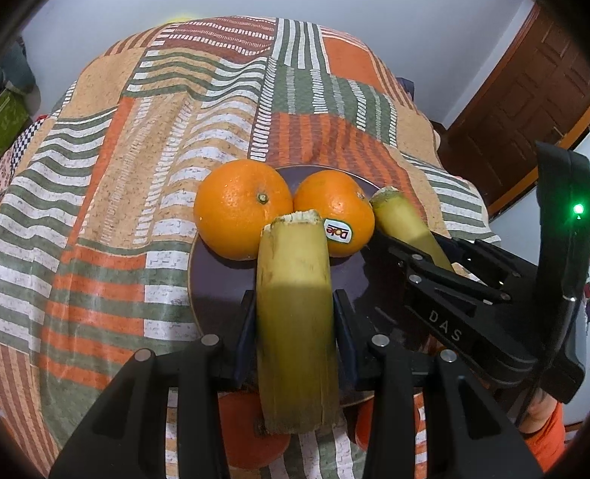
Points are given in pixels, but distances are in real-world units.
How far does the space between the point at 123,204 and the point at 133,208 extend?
11 mm

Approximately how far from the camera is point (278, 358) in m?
0.090

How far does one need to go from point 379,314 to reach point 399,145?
273mm

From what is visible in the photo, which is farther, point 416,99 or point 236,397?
point 416,99

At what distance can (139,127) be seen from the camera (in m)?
0.183

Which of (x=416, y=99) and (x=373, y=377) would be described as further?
(x=416, y=99)

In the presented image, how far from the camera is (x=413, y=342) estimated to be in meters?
0.148

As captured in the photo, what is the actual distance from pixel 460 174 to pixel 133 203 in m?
2.114

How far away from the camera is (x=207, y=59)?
23.5 centimetres

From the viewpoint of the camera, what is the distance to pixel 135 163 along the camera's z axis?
0.563 ft

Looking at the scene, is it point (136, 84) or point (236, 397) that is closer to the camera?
point (236, 397)

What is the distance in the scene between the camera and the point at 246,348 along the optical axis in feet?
0.268

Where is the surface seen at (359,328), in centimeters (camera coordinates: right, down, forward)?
(2.6, 3.5, 8.5)

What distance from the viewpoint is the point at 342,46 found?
13.94 inches

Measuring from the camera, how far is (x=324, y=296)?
10.2cm

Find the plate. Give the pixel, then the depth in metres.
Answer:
(217, 281), 0.151 metres

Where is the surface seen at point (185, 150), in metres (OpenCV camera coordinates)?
(-0.104, -0.083, 0.190)

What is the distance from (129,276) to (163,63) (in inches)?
10.93
